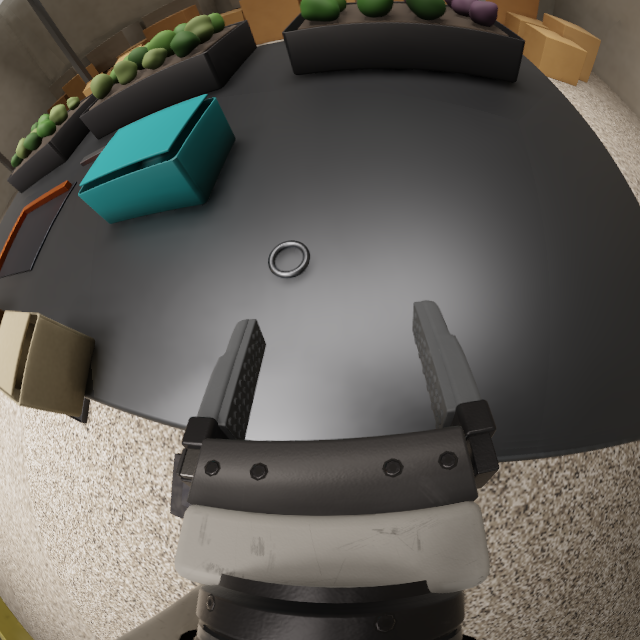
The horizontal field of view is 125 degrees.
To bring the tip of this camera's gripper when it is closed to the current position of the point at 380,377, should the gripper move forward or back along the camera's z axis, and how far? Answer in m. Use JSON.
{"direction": "forward", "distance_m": 0.089}

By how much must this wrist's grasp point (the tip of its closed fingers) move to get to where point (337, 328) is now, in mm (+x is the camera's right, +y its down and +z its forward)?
(7, 5, 109)

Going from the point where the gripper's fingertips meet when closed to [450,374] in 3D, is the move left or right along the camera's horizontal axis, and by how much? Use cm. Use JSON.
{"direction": "right", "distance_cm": 3.5}

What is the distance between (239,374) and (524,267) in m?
0.263

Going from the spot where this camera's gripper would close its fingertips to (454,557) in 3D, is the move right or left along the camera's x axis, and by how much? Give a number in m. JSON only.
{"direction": "right", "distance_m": 0.019}

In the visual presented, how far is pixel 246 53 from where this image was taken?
0.515 meters

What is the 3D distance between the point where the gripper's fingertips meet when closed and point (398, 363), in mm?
110

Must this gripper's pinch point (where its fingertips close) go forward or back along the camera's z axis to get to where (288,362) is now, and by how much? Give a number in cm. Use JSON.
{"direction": "forward", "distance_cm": 10.7}

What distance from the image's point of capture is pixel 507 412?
0.190 m

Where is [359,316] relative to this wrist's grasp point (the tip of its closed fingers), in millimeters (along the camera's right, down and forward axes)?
(26, -5, 110)

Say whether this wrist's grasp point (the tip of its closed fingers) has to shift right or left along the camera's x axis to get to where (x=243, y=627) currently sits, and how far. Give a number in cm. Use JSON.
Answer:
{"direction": "left", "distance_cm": 2.0}

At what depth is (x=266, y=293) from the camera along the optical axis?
26.3 centimetres

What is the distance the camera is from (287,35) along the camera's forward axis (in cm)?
33.9

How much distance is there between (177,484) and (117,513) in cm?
56.2

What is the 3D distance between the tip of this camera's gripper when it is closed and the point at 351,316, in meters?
0.112

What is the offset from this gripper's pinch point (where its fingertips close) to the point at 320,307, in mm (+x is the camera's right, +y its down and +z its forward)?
(-7, -12, 118)

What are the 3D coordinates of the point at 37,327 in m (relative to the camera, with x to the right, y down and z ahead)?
(-0.291, 0.008, 0.202)

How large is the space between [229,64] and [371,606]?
786mm

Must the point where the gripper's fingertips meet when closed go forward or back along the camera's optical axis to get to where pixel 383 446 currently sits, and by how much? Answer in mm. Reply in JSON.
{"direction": "back", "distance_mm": 67}

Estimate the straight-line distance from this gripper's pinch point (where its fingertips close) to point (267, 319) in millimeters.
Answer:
134
